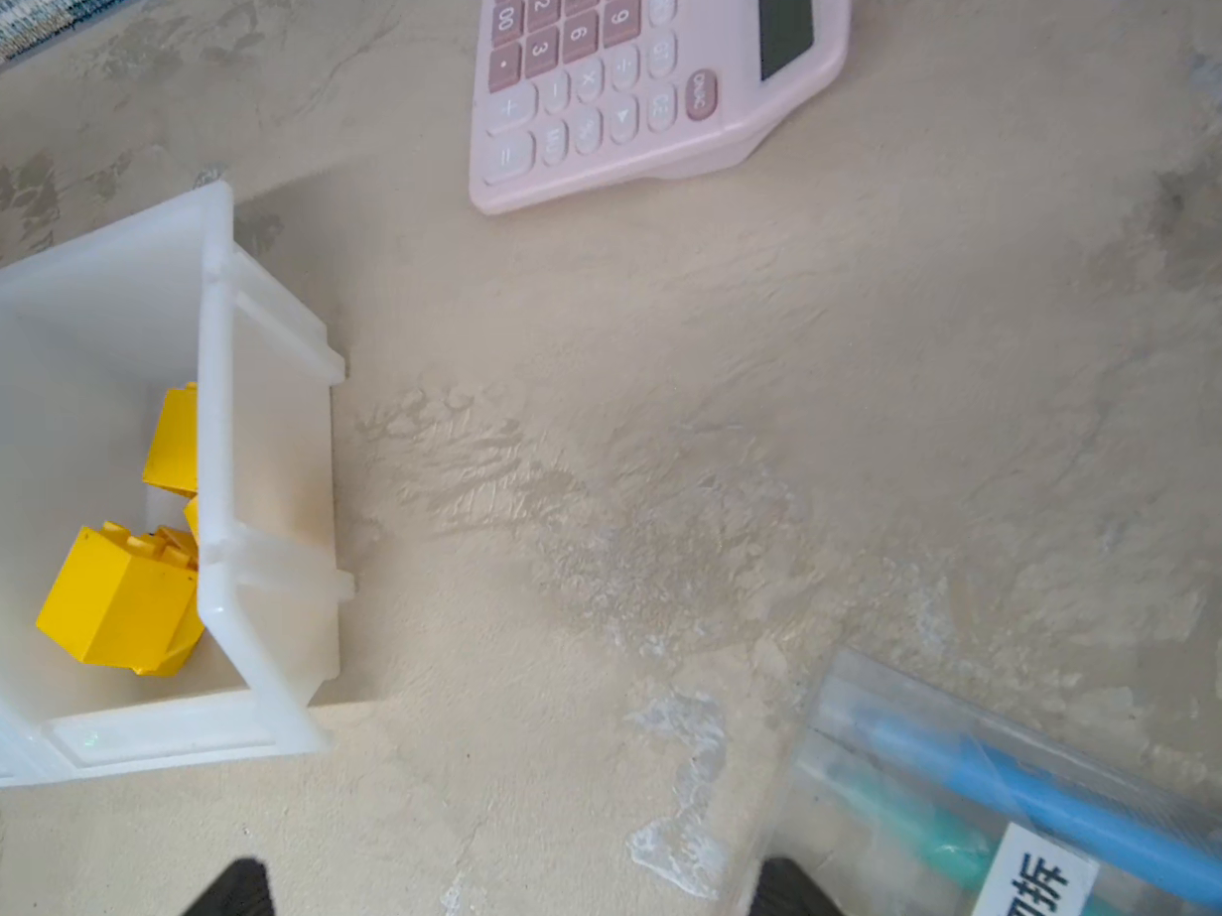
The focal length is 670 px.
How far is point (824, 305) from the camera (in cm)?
23.4
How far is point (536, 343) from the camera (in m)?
0.27
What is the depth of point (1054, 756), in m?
0.18
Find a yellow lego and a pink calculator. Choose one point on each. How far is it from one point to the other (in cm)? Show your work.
Yellow lego: at (175, 440), depth ~ 27.3 cm
Pink calculator: at (651, 47), depth ~ 25.0 cm
Difference across the image ~ 23.1 cm
Depth difference = 27.3 - 25.0 = 2.3 cm
Total distance = sqrt(difference across the image**2 + depth difference**2) = sqrt(23.1**2 + 2.3**2) = 23.2 cm
